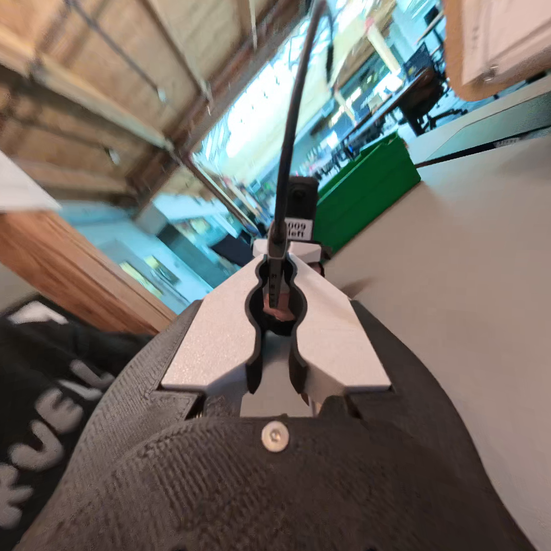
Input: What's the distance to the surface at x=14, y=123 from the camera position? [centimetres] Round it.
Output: 252cm.
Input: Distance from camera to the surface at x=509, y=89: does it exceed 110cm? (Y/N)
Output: Y.
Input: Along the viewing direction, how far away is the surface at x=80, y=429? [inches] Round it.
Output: 11in.
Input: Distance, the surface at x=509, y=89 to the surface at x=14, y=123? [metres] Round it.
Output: 5.35m.
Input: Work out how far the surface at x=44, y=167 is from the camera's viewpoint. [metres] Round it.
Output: 3.16m.
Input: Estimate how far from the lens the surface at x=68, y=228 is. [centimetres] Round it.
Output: 89cm.
